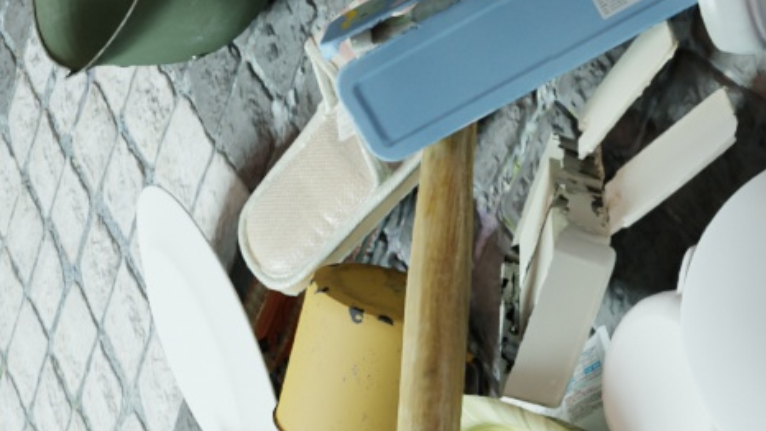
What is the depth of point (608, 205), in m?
0.742
